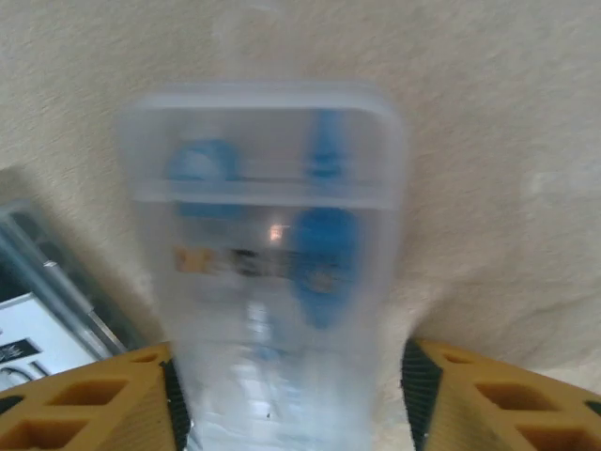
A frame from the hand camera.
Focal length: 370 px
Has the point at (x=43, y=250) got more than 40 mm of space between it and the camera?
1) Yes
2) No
1
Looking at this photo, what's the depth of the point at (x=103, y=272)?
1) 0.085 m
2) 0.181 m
1
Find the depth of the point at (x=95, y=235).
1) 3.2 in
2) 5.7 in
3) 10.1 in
1
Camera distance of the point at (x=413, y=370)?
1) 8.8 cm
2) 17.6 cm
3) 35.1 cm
1
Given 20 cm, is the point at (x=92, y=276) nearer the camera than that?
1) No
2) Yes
2
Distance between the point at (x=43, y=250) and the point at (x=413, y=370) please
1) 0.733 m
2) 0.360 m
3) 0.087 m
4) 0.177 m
3
